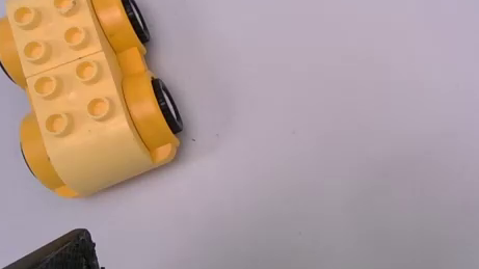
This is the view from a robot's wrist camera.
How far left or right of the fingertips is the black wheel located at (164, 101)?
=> 2.1 inches to the left
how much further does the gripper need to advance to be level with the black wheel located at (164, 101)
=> 3.2 inches
